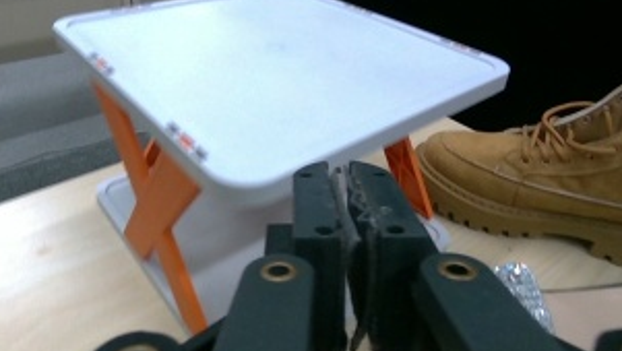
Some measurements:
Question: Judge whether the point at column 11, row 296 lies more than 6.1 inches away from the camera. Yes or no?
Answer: yes

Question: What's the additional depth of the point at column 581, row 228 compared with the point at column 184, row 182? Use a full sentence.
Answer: Along the depth axis, the point at column 581, row 228 lies beyond the point at column 184, row 182 by 7.1 inches.

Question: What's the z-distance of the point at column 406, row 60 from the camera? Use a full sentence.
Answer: The point at column 406, row 60 lies at roughly 12.7 inches from the camera.

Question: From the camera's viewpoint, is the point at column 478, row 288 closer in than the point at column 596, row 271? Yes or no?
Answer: yes

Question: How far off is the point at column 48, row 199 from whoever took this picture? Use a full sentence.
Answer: Looking through the camera, the point at column 48, row 199 is about 16.8 inches away.

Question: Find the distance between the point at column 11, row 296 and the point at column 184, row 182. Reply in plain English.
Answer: Straight-line distance, the point at column 11, row 296 to the point at column 184, row 182: 8.4 inches.

